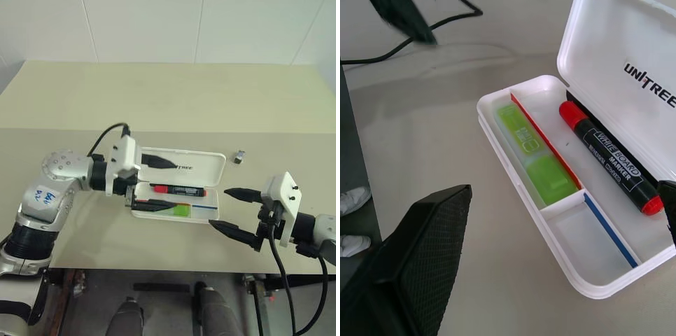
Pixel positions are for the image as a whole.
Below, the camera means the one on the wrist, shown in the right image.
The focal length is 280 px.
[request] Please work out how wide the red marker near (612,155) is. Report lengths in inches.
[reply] 0.7 in
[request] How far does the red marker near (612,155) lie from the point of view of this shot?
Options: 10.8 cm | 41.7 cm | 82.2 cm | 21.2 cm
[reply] 21.2 cm
